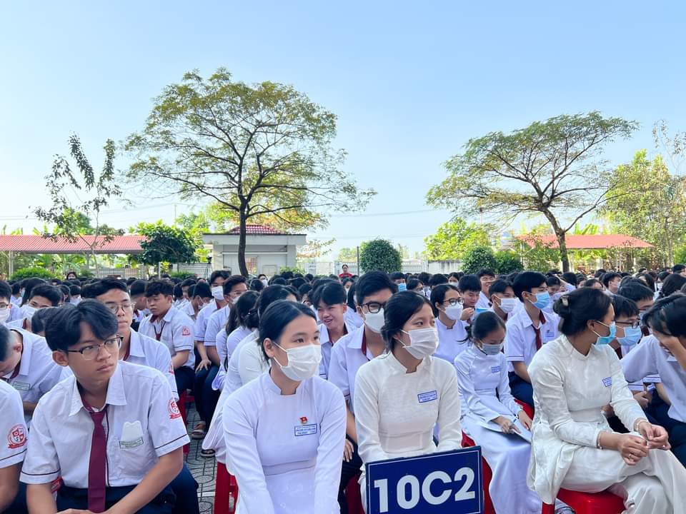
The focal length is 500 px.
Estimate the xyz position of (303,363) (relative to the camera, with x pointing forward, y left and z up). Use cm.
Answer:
(227, 18, -48)

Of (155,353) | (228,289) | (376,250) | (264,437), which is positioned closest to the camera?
(264,437)

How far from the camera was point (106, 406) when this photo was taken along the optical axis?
218 centimetres

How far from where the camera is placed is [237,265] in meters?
23.9

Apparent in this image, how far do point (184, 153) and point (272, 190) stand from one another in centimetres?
362

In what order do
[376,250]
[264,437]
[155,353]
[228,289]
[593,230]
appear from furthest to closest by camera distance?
[593,230] → [376,250] → [228,289] → [155,353] → [264,437]

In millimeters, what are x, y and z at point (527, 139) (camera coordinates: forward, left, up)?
(20016, -7385, 4699)

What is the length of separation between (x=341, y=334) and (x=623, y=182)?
66.5 ft

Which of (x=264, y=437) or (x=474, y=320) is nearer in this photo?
(x=264, y=437)

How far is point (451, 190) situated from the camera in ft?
70.6

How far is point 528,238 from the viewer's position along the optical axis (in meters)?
20.3

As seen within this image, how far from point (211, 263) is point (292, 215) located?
18.7 feet

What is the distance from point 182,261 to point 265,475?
2097 cm

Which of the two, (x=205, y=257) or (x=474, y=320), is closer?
(x=474, y=320)

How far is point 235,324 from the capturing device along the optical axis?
14.4 feet

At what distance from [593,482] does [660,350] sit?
1073mm

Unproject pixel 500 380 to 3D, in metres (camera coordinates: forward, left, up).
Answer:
(3.59, -1.13, -0.89)

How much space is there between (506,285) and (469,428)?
115 inches

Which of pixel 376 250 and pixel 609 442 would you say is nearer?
pixel 609 442

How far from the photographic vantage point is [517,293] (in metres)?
4.92

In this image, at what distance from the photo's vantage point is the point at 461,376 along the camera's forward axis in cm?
356

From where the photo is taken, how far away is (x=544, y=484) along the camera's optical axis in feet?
8.38

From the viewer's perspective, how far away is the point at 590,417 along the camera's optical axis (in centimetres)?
272
